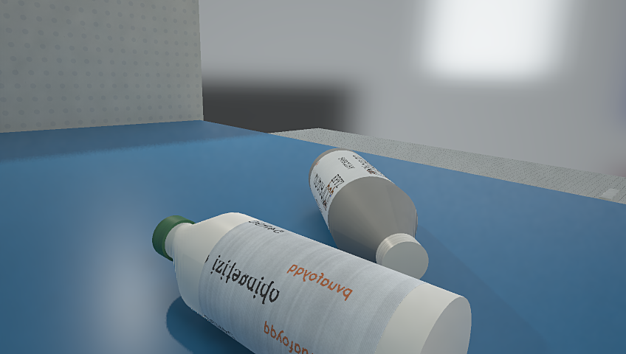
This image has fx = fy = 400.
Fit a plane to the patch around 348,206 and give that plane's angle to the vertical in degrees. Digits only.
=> 32
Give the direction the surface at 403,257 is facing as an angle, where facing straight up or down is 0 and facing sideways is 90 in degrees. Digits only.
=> 90
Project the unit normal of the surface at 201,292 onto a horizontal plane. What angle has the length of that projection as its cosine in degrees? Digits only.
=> 5
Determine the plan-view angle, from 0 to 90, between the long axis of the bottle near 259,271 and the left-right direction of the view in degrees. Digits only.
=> 41
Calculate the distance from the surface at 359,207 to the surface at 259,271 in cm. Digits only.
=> 12
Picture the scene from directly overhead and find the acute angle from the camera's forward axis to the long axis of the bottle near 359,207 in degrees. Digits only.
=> 8
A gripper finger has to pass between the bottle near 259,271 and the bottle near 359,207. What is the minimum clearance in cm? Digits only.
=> 3
